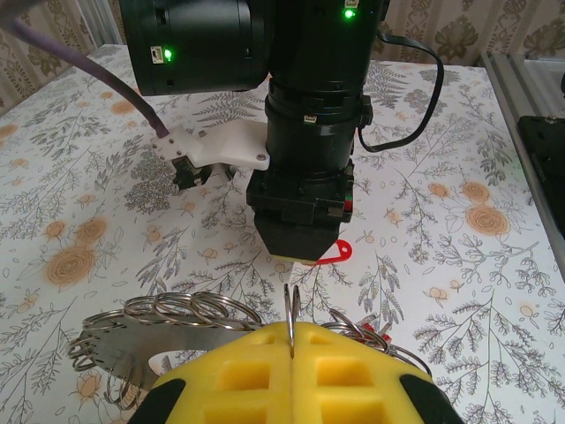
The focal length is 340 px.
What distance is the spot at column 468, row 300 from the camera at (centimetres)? Its depth is about 27.9 centimetres.
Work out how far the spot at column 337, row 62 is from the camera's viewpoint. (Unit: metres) Close to 0.163 metres.
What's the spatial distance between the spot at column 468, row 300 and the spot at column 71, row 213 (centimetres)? 39.2 centimetres or so.
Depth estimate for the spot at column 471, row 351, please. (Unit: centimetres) The camera is 25.2 centimetres from the spot at column 471, row 351.
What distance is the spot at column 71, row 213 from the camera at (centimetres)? Somewhere near 36.2 centimetres.
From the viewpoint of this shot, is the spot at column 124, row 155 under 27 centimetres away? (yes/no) No
